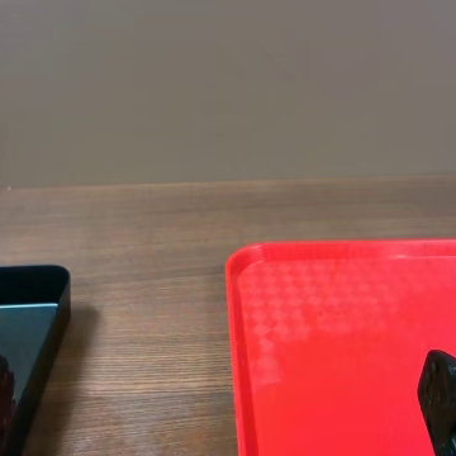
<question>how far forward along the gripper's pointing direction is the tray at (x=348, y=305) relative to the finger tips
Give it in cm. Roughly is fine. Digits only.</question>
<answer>23</answer>
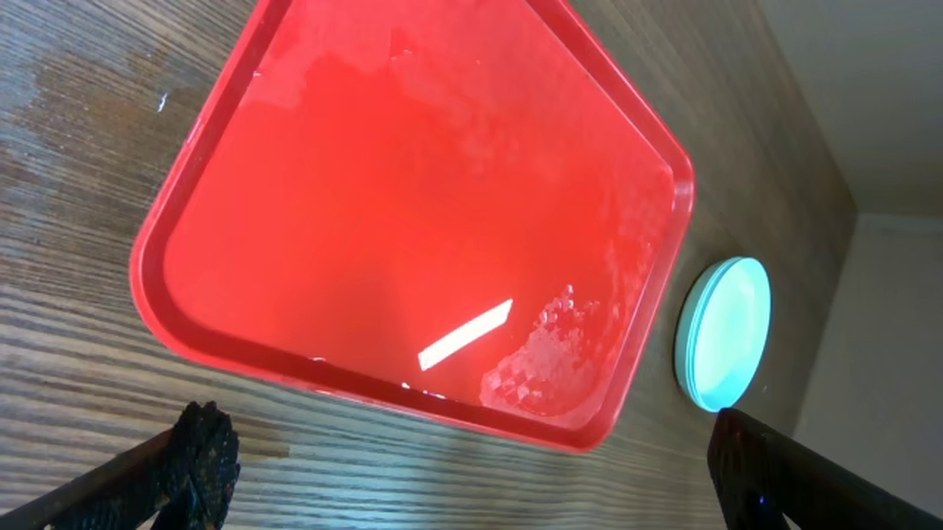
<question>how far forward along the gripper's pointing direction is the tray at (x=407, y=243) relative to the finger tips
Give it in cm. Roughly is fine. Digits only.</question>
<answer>21</answer>
